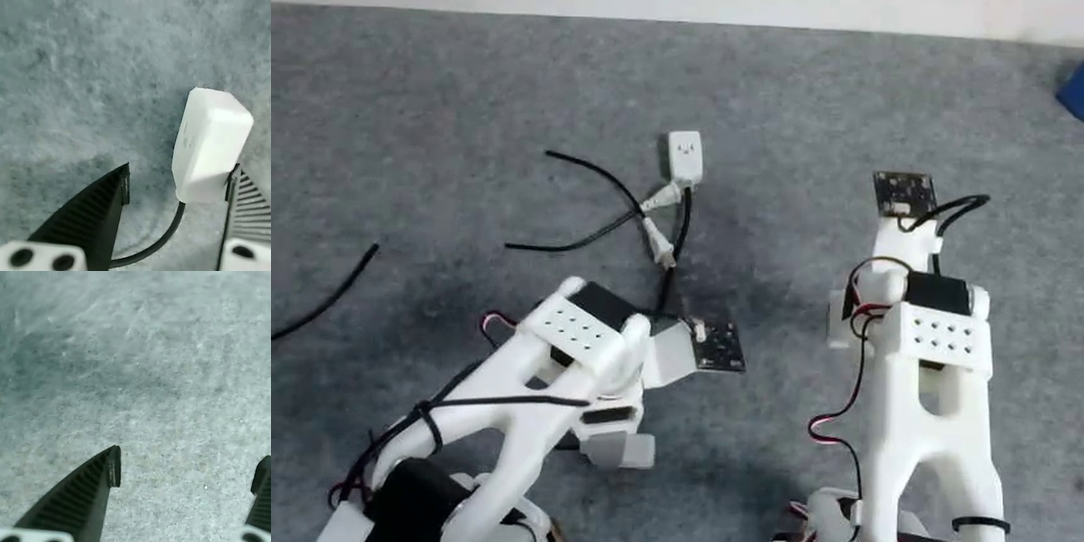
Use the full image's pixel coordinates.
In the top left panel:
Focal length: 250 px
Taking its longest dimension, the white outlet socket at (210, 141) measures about 5.3 centimeters.
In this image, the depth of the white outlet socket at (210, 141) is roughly 10.2 centimeters.
